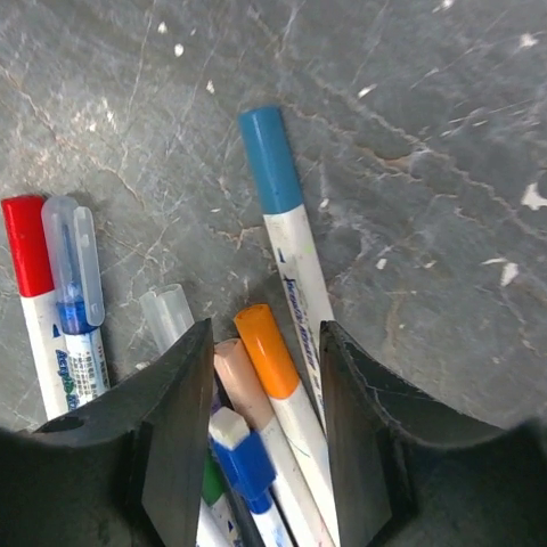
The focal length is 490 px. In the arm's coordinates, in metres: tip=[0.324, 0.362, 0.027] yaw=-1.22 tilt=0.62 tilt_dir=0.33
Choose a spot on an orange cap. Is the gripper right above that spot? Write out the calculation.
Orange cap: at (255, 324)
Where the gripper would land: (266, 318)
Gap right in the image ≈ -0.004 m
Gap up in the image ≈ -0.002 m
Image right, in the arm's axes = (cos(yaw), sin(yaw)) = (cos(-1.22), sin(-1.22)) = (0.344, -0.939)
Image up, in the arm's axes = (-sin(yaw), cos(yaw)) = (0.939, 0.344)
Move = gap right · image right + gap up · image up = -0.004 · (0.344, -0.939) + (-0.002) · (0.939, 0.344) = (-0.003, 0.003) m
Target = tip + move = (0.324, 0.362) + (-0.003, 0.003) = (0.321, 0.365) m
Distance to move = √((-0.003)² + 0.003²) = 0.004 m
Lined up (within 0.02 m)? 0.004 < 0.02, so yes
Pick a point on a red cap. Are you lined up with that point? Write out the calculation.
Red cap: at (21, 207)
Where the gripper would land: (266, 318)
Gap right in the image ≈ -0.075 m
Gap up in the image ≈ 0.036 m
Image right, in the arm's axes = (cos(yaw), sin(yaw)) = (cos(-1.22), sin(-1.22)) = (0.344, -0.939)
Image up, in the arm's axes = (-sin(yaw), cos(yaw)) = (0.939, 0.344)
Move = gap right · image right + gap up · image up = -0.075 · (0.344, -0.939) + 0.036 · (0.939, 0.344) = (0.008, 0.083) m
Target = tip + move = (0.324, 0.362) + (0.008, 0.083) = (0.332, 0.445) m
Distance to move = √(0.008² + 0.083²) = 0.083 m
Lined up (within 0.02 m)? 0.083 ≥ 0.02, so no
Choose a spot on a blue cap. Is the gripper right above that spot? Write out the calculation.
Blue cap: at (262, 125)
Where the gripper would land: (266, 318)
Gap right in the image ≈ -0.002 m
Gap up in the image ≈ 0.059 m
Image right, in the arm's axes = (cos(yaw), sin(yaw)) = (cos(-1.22), sin(-1.22)) = (0.344, -0.939)
Image up, in the arm's axes = (-sin(yaw), cos(yaw)) = (0.939, 0.344)
Move = gap right · image right + gap up · image up = -0.002 · (0.344, -0.939) + 0.059 · (0.939, 0.344) = (0.055, 0.022) m
Target = tip + move = (0.324, 0.362) + (0.055, 0.022) = (0.379, 0.384) m
Distance to move = √(0.055² + 0.022²) = 0.059 m
Lined up (within 0.02 m)? 0.059 ≥ 0.02, so no
